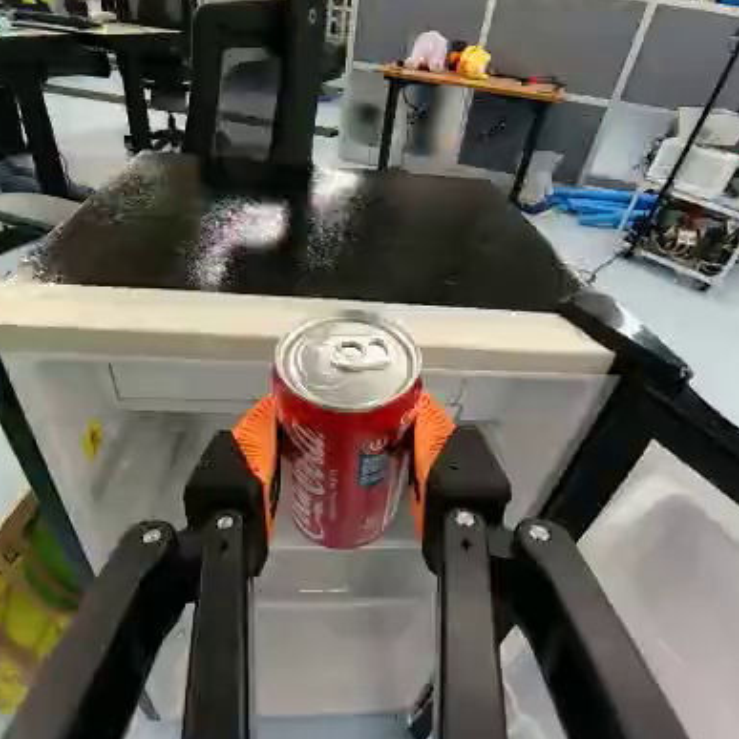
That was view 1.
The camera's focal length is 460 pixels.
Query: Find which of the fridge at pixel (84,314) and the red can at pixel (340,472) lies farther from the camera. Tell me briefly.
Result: The fridge sits farther back.
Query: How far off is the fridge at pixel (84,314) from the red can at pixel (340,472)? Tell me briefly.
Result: ~21.3 cm
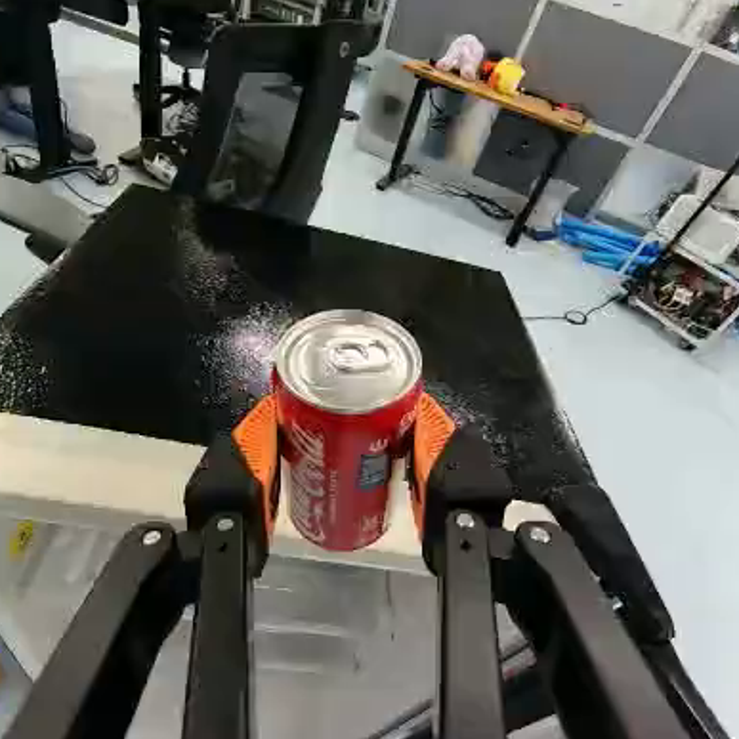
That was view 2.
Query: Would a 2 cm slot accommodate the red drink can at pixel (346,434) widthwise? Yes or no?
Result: No
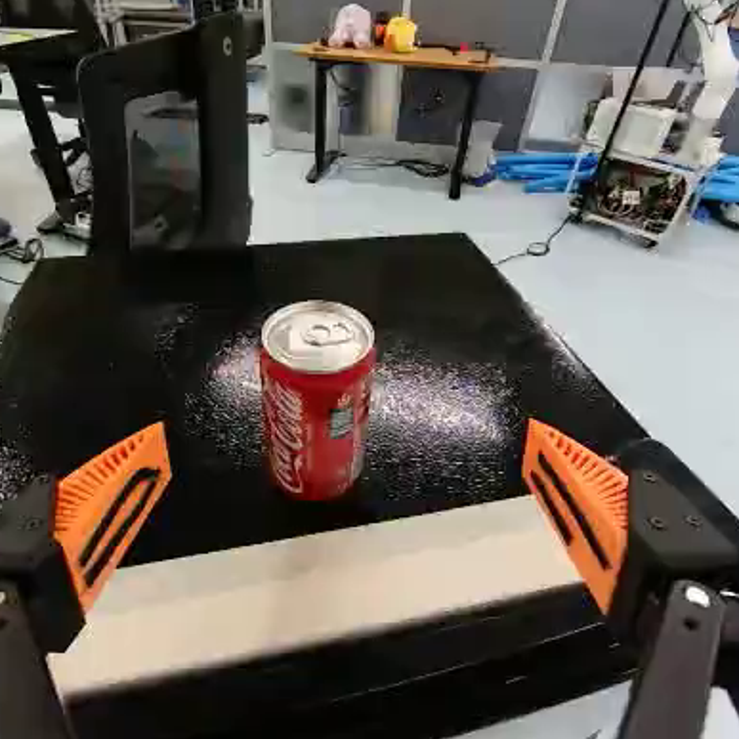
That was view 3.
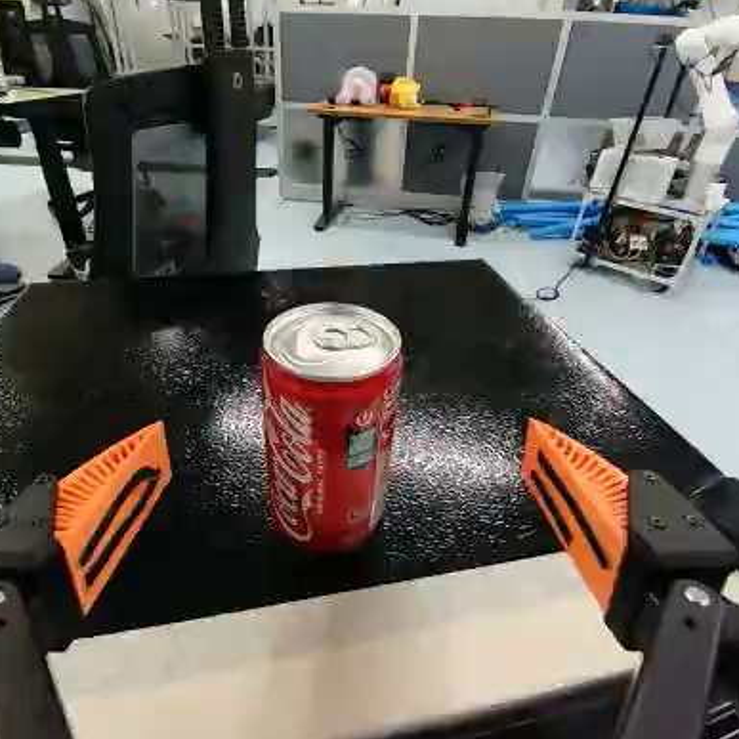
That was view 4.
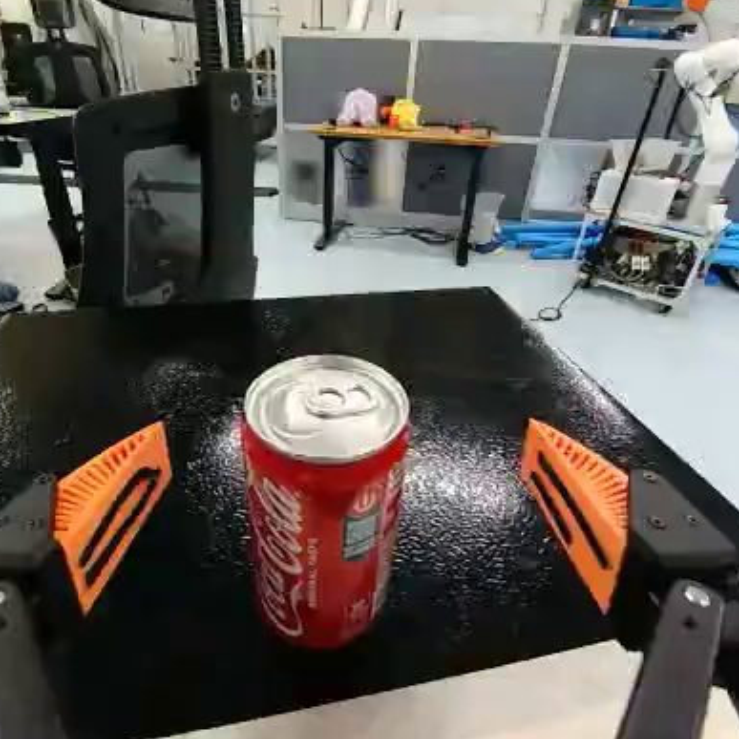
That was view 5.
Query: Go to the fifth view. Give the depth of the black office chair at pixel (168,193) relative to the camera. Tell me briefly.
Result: 56.7 cm or so.
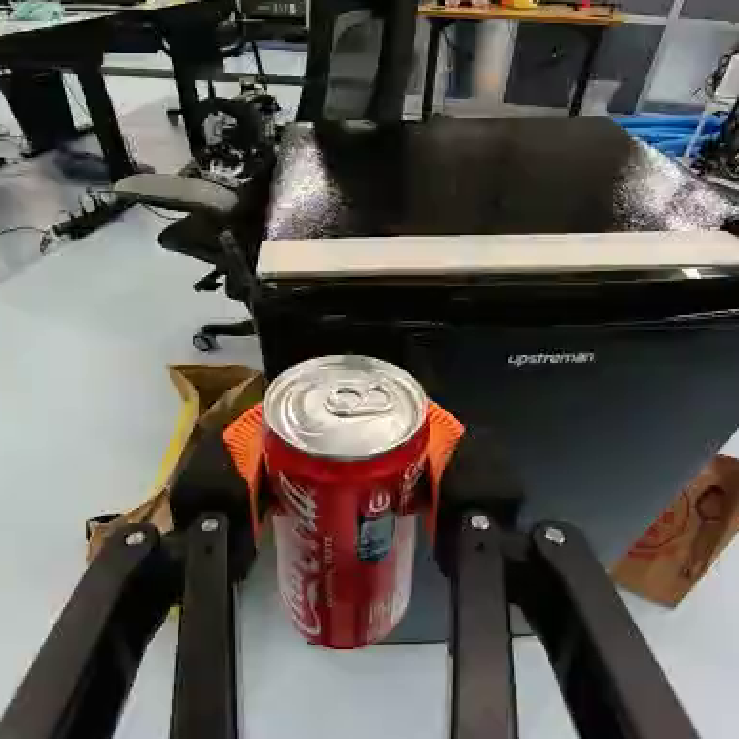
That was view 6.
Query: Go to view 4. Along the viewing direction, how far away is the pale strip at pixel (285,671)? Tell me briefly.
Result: Roughly 17.3 cm.
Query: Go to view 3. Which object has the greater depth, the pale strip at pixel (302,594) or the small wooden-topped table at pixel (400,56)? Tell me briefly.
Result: The small wooden-topped table is further away.
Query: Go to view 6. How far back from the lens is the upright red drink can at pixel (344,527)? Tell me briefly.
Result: 15.1 cm or so.
